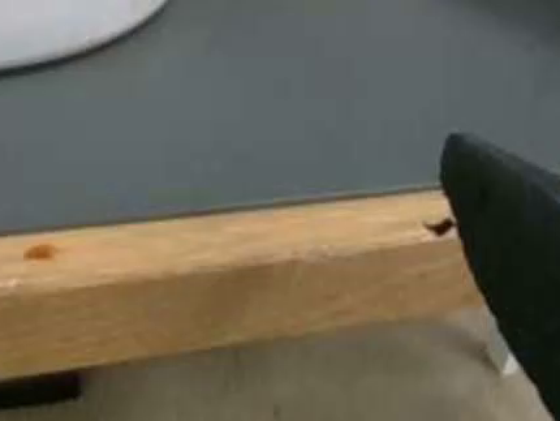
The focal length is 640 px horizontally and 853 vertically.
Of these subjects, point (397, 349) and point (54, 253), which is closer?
point (54, 253)

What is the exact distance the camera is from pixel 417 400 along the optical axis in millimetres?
1263

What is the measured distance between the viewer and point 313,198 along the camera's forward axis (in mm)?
204

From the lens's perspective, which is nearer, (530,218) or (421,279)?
(530,218)

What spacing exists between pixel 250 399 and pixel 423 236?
3.343 feet

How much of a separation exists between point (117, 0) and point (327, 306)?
0.115 metres

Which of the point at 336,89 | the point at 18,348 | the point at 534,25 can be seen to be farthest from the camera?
the point at 534,25

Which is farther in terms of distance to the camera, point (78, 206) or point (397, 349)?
point (397, 349)

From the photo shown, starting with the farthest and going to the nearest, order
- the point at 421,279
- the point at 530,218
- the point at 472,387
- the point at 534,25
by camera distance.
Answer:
1. the point at 472,387
2. the point at 534,25
3. the point at 421,279
4. the point at 530,218

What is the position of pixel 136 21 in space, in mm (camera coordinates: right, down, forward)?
(-59, -58, 250)

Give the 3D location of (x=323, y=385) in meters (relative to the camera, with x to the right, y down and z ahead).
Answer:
(0.074, 0.243, 1.241)

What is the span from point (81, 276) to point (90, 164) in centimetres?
3.7

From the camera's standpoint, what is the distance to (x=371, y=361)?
1307mm

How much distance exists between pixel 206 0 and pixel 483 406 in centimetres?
112.9

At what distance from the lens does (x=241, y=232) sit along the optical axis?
191 millimetres

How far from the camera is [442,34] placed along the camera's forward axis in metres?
0.298

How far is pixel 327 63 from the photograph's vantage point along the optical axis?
0.868 feet

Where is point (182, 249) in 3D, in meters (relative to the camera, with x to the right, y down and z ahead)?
(-0.028, 0.008, 0.182)

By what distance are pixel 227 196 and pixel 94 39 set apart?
8.1 centimetres

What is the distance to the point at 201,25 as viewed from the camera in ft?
0.887

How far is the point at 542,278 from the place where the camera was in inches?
4.36

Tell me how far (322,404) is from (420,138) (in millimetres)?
1016

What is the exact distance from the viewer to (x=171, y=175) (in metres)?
0.198
